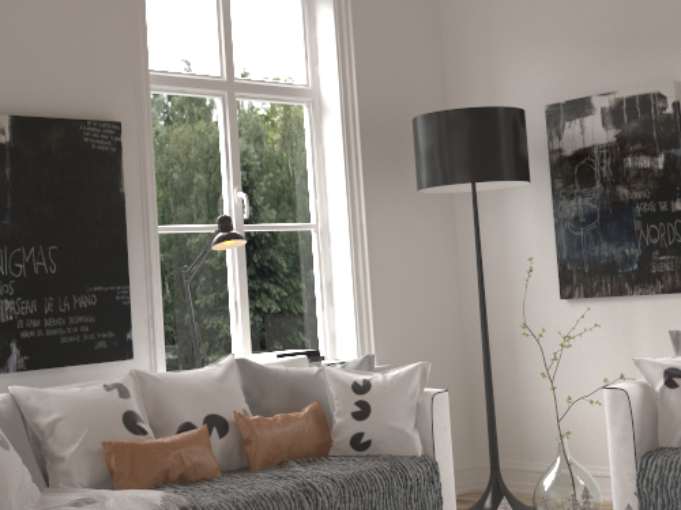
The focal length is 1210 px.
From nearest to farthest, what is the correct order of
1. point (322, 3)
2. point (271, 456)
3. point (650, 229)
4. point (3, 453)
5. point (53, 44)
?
point (3, 453) < point (271, 456) < point (53, 44) < point (650, 229) < point (322, 3)

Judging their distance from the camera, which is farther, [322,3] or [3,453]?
[322,3]

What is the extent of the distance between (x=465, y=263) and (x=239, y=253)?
4.20 feet

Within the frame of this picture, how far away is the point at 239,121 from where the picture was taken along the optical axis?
5.37m

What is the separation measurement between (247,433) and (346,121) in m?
1.91

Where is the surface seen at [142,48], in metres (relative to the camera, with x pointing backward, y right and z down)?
(-4.78, -0.79, -0.82)

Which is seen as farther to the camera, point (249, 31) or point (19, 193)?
point (249, 31)

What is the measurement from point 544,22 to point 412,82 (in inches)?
27.9

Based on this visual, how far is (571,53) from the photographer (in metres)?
5.50

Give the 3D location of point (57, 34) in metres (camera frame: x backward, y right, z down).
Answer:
(-4.52, -1.06, -0.83)

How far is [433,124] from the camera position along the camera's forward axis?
5.13 m

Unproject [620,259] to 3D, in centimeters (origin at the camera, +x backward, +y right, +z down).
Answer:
(-530, 124, 2)

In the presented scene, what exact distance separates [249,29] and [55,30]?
3.80 feet

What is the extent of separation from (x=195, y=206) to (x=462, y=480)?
193 cm

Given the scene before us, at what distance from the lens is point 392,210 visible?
225 inches

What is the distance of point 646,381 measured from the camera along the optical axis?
415 cm

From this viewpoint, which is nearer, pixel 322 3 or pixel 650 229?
pixel 650 229

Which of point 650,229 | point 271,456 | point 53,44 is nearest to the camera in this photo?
point 271,456

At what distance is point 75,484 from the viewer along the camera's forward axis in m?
3.78

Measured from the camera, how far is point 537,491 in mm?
4825

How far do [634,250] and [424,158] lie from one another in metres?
1.01

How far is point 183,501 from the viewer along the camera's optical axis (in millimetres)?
3599

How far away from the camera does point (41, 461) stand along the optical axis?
3871 millimetres
